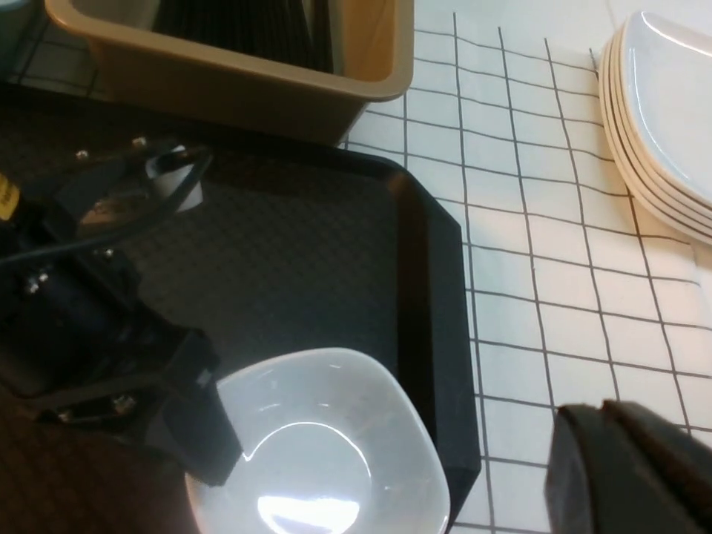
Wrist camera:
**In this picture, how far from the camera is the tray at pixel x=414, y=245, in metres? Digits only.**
0.456

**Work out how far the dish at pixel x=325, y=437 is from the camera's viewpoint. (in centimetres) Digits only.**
37.9

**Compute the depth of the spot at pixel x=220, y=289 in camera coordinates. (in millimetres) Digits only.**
420

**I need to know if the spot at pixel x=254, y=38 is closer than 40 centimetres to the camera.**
Nope

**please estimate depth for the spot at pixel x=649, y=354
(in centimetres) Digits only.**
47.4

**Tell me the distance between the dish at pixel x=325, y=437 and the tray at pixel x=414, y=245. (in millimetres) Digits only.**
147

